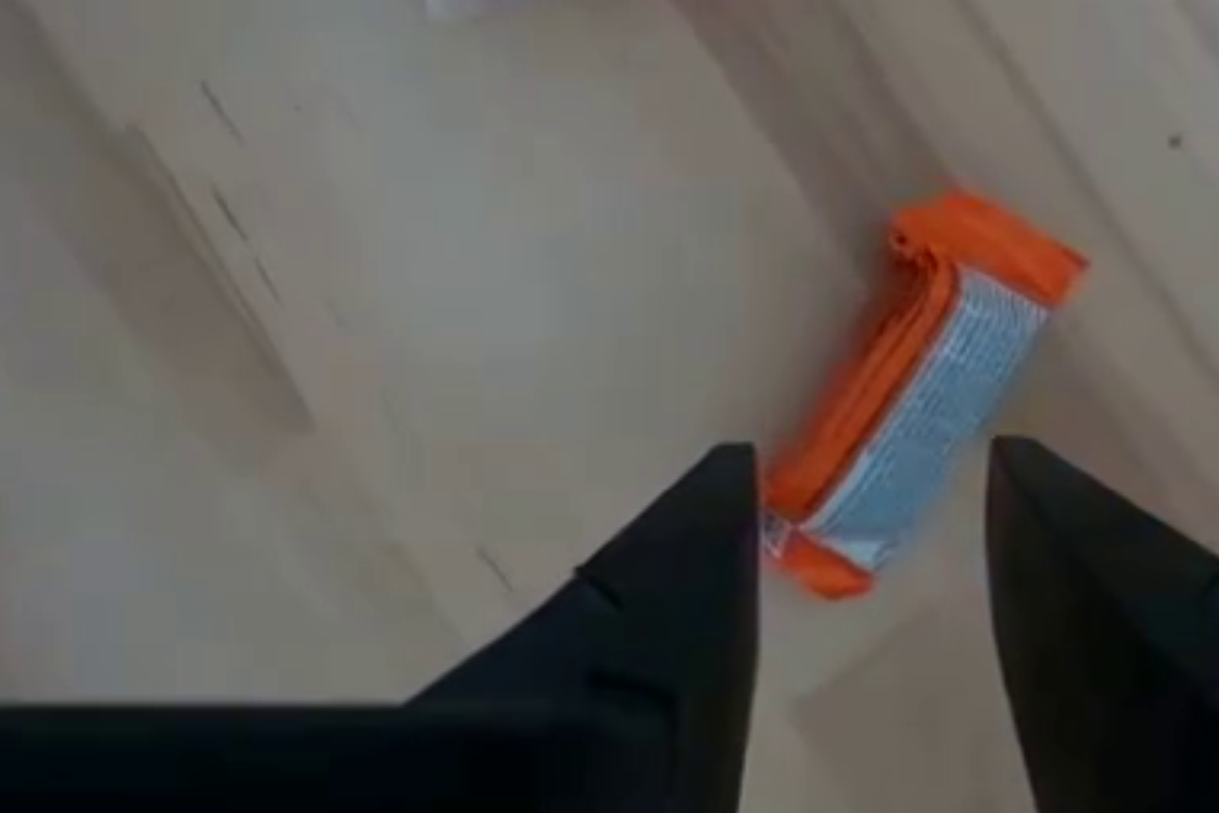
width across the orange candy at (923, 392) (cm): 3
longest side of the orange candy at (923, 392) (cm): 8
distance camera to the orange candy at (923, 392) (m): 0.20
